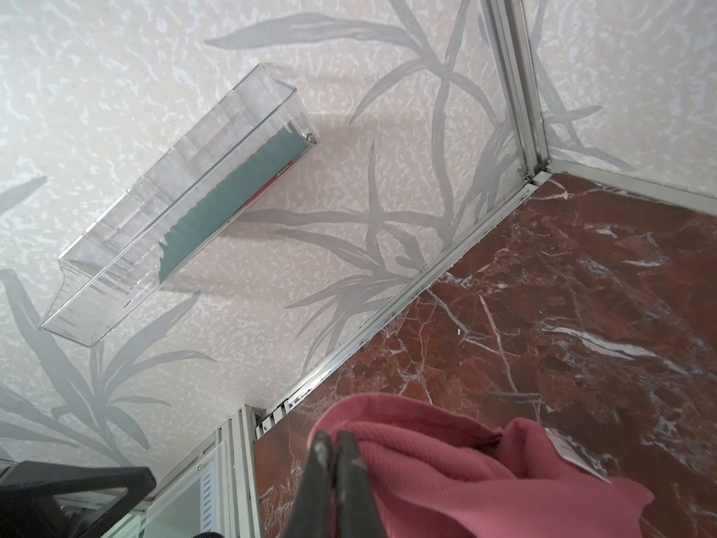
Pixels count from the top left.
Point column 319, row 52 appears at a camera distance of 38.3 cm.
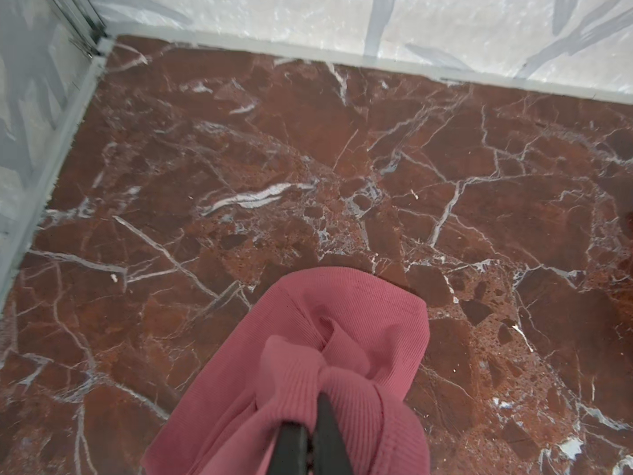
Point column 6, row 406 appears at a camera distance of 26.6 cm.
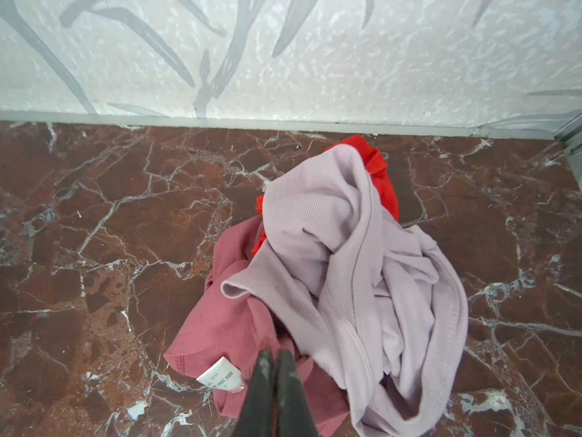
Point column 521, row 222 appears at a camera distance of 35.8 cm.
